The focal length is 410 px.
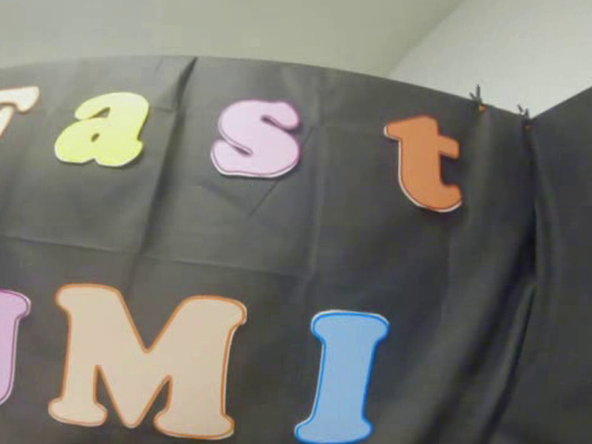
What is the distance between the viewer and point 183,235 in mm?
742

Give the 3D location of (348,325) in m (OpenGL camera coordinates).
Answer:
(0.106, -0.223, -0.741)

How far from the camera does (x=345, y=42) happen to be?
199.8cm

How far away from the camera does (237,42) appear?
79.29 inches

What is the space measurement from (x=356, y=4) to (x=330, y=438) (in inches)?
80.18

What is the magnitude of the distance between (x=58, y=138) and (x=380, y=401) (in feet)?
3.166

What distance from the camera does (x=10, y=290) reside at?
0.628 meters

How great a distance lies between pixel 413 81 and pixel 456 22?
459mm

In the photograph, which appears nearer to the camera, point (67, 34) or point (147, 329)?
point (147, 329)

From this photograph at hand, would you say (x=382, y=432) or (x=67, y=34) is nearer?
(x=382, y=432)

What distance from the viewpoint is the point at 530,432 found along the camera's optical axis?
619mm

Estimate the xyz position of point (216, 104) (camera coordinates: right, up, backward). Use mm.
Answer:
(-173, 317, -881)

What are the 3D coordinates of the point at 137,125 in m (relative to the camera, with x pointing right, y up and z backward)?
(-0.345, 0.259, -0.824)

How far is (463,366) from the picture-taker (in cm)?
74.3

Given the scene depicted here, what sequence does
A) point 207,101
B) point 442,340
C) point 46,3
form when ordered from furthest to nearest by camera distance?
1. point 46,3
2. point 207,101
3. point 442,340

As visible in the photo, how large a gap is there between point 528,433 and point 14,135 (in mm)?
1405

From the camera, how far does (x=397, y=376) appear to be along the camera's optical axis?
29.07 inches

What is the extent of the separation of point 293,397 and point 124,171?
2.046ft

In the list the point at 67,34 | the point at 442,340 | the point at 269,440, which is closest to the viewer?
the point at 269,440

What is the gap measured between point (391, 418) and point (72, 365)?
2.133ft

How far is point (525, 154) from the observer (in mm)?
925

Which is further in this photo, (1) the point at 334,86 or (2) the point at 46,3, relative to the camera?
(2) the point at 46,3

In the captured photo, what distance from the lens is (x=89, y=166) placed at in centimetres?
76.6
